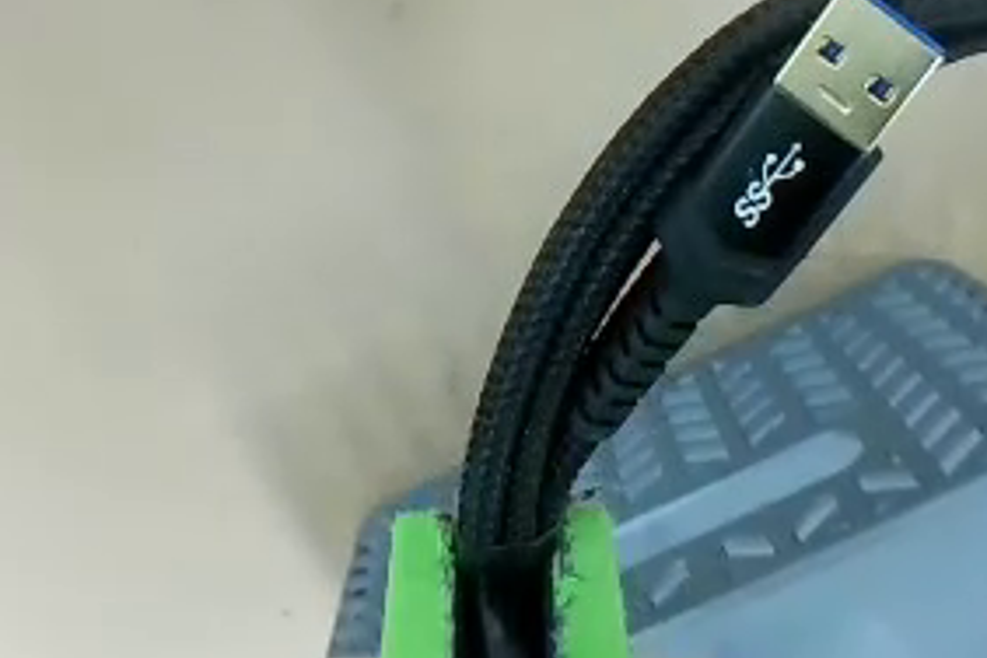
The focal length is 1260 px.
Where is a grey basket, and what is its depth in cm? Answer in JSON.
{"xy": [908, 456], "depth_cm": 25.3}
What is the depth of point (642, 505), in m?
0.289
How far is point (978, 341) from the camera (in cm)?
28.5
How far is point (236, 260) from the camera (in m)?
0.340
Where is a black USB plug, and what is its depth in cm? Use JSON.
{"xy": [799, 148], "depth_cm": 11.4}
